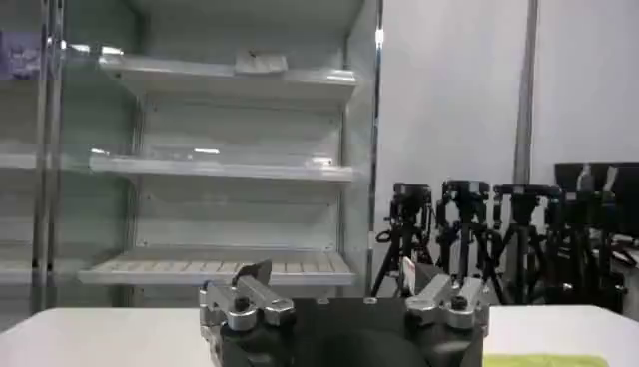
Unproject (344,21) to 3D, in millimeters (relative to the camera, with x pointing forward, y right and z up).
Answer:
(1397, 105, 710)

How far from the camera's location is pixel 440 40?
183.6 cm

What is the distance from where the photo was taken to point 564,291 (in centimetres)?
125.3

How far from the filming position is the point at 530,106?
190.4 cm

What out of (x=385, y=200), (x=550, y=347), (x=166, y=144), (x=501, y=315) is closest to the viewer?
(x=550, y=347)

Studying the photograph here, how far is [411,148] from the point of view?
1814 millimetres

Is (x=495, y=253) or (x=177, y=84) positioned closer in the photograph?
(x=177, y=84)

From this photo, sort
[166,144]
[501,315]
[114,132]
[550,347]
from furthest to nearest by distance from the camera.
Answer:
1. [166,144]
2. [114,132]
3. [501,315]
4. [550,347]

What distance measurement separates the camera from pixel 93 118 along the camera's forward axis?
113.5 cm

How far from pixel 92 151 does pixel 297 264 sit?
0.823 metres

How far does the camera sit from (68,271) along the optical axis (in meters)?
1.014

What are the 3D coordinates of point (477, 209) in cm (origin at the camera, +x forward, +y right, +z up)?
(138.4, 66.3, -9.3)

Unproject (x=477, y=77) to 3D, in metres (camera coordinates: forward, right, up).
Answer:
(1.868, 0.898, 0.632)

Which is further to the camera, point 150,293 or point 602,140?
point 602,140

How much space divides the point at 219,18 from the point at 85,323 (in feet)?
4.289

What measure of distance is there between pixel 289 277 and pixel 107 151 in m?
0.839

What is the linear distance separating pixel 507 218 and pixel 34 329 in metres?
1.727

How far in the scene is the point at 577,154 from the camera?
1945 millimetres

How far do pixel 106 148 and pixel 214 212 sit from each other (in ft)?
1.581

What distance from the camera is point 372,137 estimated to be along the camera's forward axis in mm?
1061

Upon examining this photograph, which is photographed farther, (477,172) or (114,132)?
(477,172)

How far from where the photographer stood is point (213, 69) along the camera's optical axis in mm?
1138

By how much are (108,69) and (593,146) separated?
2517mm
